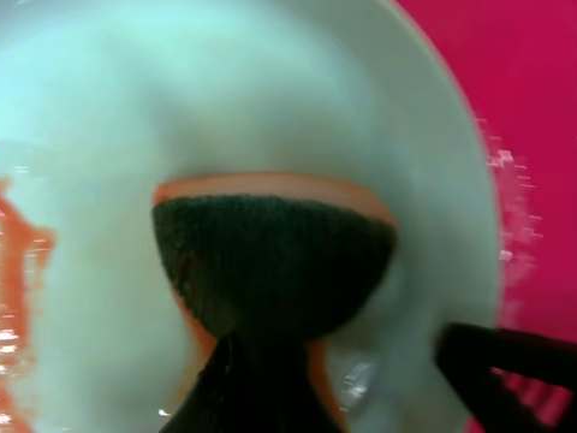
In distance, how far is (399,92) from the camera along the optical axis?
121 millimetres

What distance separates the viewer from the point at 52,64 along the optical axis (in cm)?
8.4

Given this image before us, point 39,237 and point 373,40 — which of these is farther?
point 373,40

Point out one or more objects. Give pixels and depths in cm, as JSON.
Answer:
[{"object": "dirty plate", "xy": [111, 143], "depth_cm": 9.3}, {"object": "sponge", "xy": [273, 260], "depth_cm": 8.8}]

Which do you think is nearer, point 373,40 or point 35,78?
point 35,78

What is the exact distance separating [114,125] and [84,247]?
0.101 feet

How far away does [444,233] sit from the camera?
0.454 ft

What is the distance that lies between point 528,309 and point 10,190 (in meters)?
0.189

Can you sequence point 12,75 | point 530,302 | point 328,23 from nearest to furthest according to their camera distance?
point 12,75
point 328,23
point 530,302

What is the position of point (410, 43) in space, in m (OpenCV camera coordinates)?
(0.037, -0.053, 0.124)

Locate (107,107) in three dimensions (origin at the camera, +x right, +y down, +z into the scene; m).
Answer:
(-0.044, -0.027, 0.091)

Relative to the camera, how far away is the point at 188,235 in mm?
93

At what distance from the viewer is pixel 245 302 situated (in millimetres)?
87

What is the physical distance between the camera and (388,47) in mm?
119

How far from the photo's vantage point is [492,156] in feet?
0.492

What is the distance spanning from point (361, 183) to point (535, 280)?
100 mm

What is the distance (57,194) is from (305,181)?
0.211 ft

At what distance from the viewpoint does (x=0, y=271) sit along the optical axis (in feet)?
0.278
